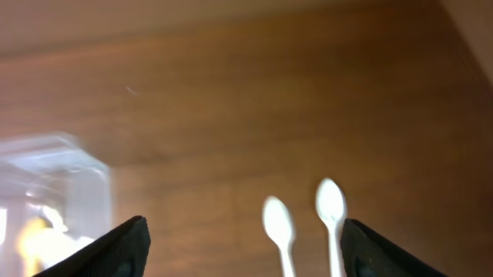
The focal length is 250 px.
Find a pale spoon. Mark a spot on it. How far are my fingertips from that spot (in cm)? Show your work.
Where the fingertips would meet: pixel (243, 229), depth ≈ 9.5 cm
Pale spoon: pixel (276, 218), depth ≈ 34.7 cm
Ahead = object depth - fingertip depth = 34.7 - 9.5 = 25.2 cm
Right of the fingertips ≈ 4.5 cm
Down from the fingertips ≈ 7.8 cm
Straight-line distance = √(ahead² + right² + down²) = √(25.2² + 4.5² + 7.8²) = 26.8 cm
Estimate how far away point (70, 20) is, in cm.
38.1
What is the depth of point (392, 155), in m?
0.384
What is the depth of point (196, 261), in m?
0.326
